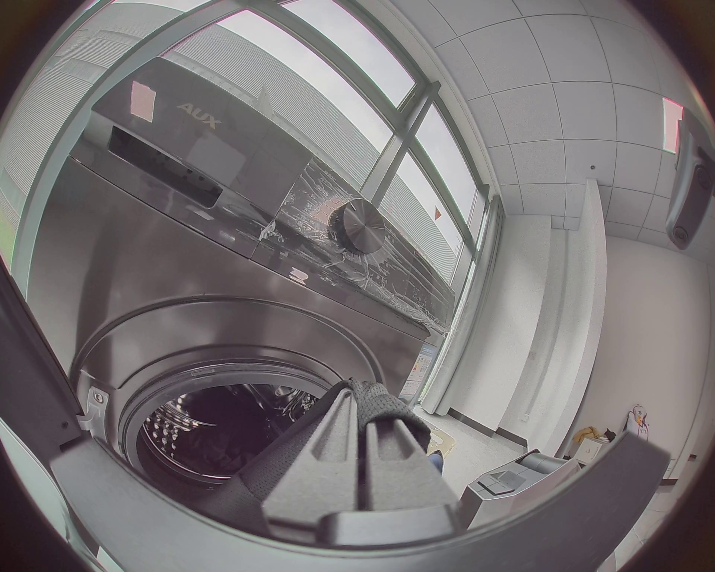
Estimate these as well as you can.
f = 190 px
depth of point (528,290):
1.77 meters.
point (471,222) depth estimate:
2.06 meters.
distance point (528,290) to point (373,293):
2.49 meters.
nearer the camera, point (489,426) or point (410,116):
Point (410,116).
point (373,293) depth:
0.23 meters.
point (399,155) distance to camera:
1.08 meters.
